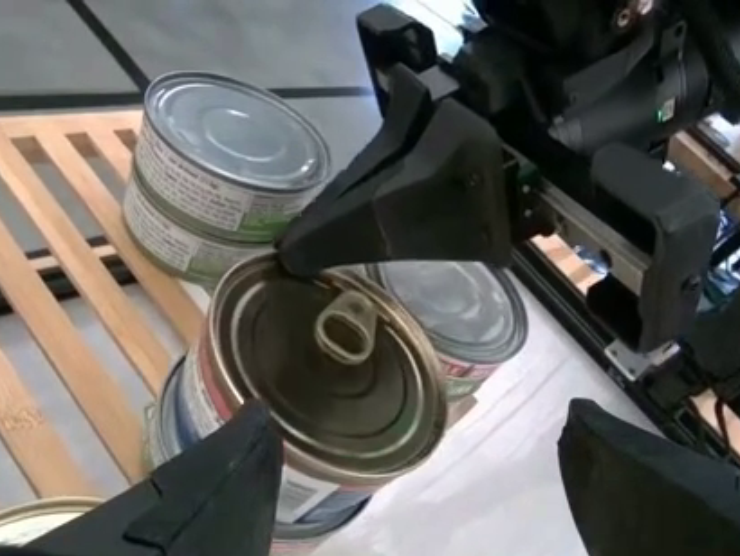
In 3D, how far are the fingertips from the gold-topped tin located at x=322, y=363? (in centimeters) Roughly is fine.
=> About 8 centimeters.
